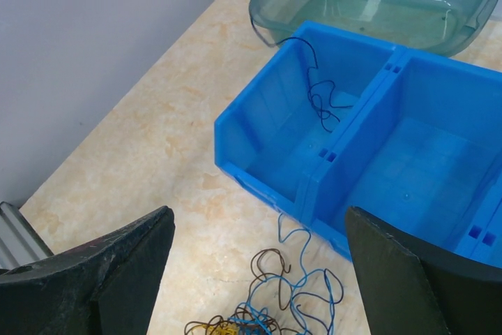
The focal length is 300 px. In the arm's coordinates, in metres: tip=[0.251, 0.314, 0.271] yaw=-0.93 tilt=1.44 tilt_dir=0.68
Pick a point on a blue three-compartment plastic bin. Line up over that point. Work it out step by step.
Blue three-compartment plastic bin: at (434, 156)
Where the gripper would land: (321, 297)
Offset right in the image ≈ 0.166 m
Offset up in the image ≈ 0.164 m
Image right, in the arm's axes = (cos(yaw), sin(yaw)) = (cos(-0.93), sin(-0.93)) = (0.598, -0.802)
Image up, in the arm's axes = (-sin(yaw), cos(yaw)) = (0.802, 0.598)
Move = offset right · image right + offset up · image up = 0.166 · (0.598, -0.802) + 0.164 · (0.802, 0.598) = (0.231, -0.035) m
Goal = tip + move = (0.251, 0.314) + (0.231, -0.035) = (0.482, 0.279) m
Length of the move = √(0.231² + (-0.035)²) = 0.234 m
Lined up before moving (within 0.02 m)? 0.234 ≥ 0.02, so no
